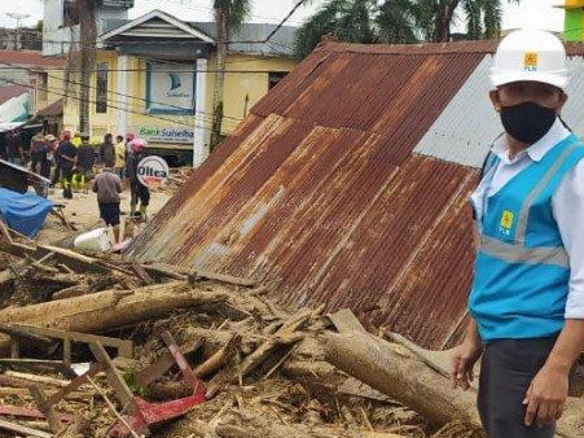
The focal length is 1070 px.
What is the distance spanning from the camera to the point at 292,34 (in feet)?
142

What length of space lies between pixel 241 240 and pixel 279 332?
3.41 meters

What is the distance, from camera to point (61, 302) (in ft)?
32.9

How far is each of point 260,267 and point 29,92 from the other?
48.2 metres

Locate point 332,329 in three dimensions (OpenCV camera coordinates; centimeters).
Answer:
(31, 85, 825)

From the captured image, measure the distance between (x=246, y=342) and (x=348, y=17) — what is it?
1240 inches

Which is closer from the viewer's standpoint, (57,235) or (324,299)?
(324,299)

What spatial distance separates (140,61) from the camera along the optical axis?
4364cm

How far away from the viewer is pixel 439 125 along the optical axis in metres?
10.4

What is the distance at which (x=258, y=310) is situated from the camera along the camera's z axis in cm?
935

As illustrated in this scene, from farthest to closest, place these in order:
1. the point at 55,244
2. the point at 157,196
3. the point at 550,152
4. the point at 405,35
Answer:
the point at 405,35
the point at 157,196
the point at 55,244
the point at 550,152

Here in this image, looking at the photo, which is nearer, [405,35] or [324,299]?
[324,299]

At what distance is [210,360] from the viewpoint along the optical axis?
8.09m

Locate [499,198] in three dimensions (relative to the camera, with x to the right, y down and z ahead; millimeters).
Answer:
(685, -66, 3533)

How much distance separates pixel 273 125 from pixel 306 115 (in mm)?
742

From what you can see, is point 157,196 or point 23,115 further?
point 23,115

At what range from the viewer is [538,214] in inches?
133

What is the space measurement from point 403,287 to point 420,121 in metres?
2.50

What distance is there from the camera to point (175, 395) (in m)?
7.95

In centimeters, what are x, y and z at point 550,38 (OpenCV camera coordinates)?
(85, -59, 350)

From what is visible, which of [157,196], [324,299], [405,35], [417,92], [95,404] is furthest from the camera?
[405,35]

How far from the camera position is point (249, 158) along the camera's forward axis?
1327cm

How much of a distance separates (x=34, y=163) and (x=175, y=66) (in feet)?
41.4
